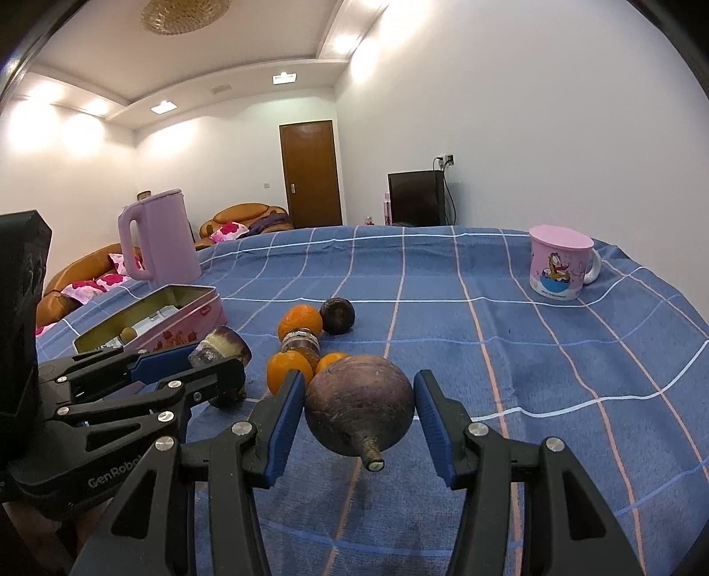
**Question:** Give the 3D distance separating the spot at [444, 461] and the spot at [539, 376].
A. 10.5 cm
B. 16.9 cm
**Answer:** B. 16.9 cm

**Question:** What depth would a depth sensor at the camera report for the spot at [153, 266]?
A. 46.0 cm
B. 110.9 cm
C. 71.4 cm
D. 29.6 cm
**Answer:** A. 46.0 cm

**Question:** Relative to the camera, is the round purple-brown fruit at [359, 410] farther off than the spot at [543, 301]?
A. Yes
B. No
**Answer:** B. No

**Question:** For this image, determine the depth of the spot at [444, 461].
A. 6.9 cm
B. 23.8 cm
C. 12.8 cm
**Answer:** A. 6.9 cm

**Question:** What's the depth to the spot at [214, 193]?
A. 215.6 cm
B. 125.6 cm
C. 370.1 cm
**Answer:** C. 370.1 cm

**Question:** closer one? the spot at [259, 130] / the spot at [147, 303]
A. the spot at [259, 130]
B. the spot at [147, 303]
**Answer:** B. the spot at [147, 303]

**Question:** So how far away from us is the spot at [539, 376] in this picture?
A. 12.8 cm
B. 18.3 cm
**Answer:** B. 18.3 cm

**Question:** how far apart the spot at [147, 303] and the round purple-brown fruit at [359, 410]
A. 16.6 cm
B. 26.0 cm
C. 63.9 cm
D. 40.8 cm
**Answer:** D. 40.8 cm

